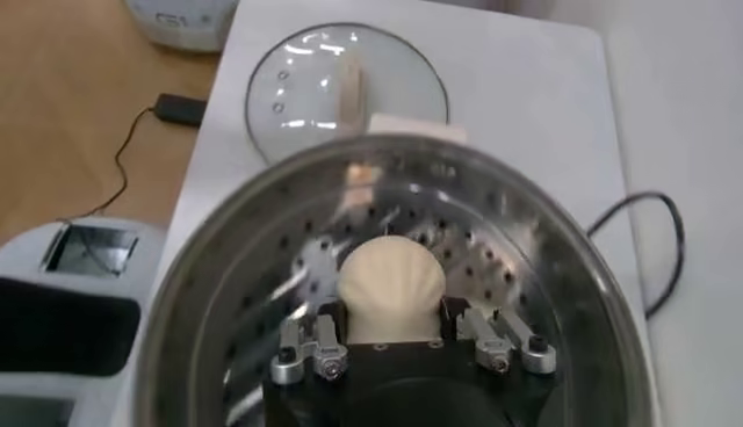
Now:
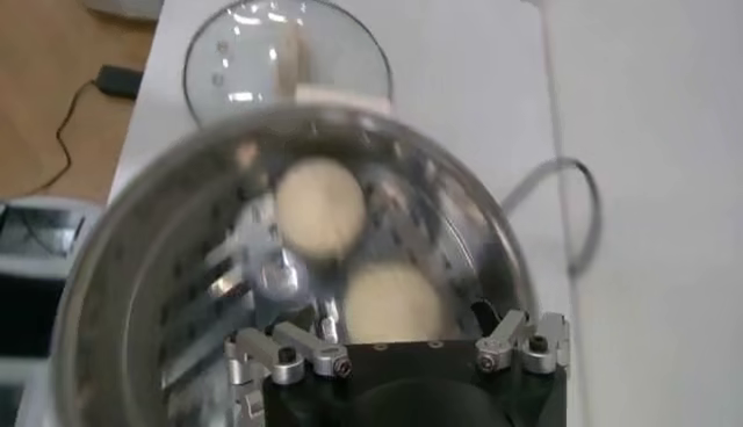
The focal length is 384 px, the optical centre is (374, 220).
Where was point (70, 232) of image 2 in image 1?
[123, 252]
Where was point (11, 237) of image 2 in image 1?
[71, 254]
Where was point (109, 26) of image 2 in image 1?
[168, 57]
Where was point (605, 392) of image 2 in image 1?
out of view
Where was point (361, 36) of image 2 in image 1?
[418, 65]
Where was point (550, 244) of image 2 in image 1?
[622, 281]
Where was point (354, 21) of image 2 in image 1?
[411, 50]
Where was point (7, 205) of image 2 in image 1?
[70, 225]
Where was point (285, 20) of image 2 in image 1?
[342, 49]
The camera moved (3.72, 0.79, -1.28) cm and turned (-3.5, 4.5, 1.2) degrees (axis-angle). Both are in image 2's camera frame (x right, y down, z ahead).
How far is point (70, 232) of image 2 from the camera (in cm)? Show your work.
Match in image 1: (123, 252)
Lens distortion: small
Without the rotation = (123, 252) rotated by (3.5, -4.5, -1.2) degrees = (79, 235)
Disparity in x = 79 − 70 = 9 px, too small to triangulate
Depth by eye ≈ 91.6 cm
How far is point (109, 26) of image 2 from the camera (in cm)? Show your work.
Match in image 1: (168, 57)
Lens distortion: small
Without the rotation = (168, 57) rotated by (3.5, -4.5, -1.2) degrees = (117, 25)
Disparity in x = 117 − 109 = 8 px, too small to triangulate
Depth by eye ≈ 131.8 cm
